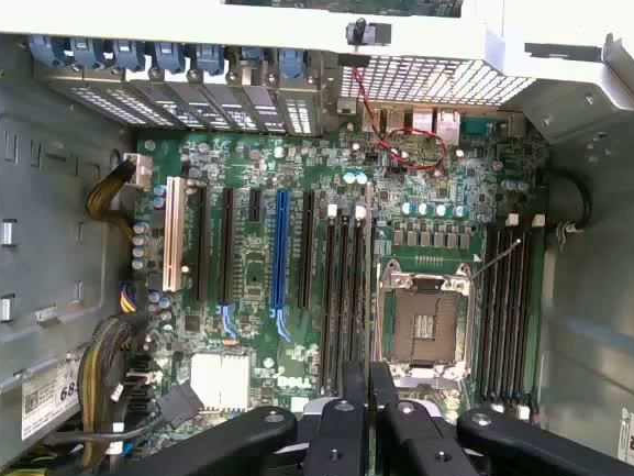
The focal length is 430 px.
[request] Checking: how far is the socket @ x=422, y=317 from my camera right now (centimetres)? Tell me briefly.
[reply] Looking through the camera, the socket @ x=422, y=317 is about 33.5 cm away.
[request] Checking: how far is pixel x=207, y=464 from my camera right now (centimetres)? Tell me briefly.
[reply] Looking through the camera, pixel x=207, y=464 is about 8.2 cm away.
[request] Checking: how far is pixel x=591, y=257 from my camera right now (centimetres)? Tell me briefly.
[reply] Looking through the camera, pixel x=591, y=257 is about 28.1 cm away.
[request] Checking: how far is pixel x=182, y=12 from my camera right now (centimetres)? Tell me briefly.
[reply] Looking through the camera, pixel x=182, y=12 is about 18.4 cm away.
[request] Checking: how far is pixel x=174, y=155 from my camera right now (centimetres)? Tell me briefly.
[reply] Looking through the camera, pixel x=174, y=155 is about 33.6 cm away.
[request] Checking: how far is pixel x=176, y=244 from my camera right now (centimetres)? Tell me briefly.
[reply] Looking through the camera, pixel x=176, y=244 is about 32.3 cm away.
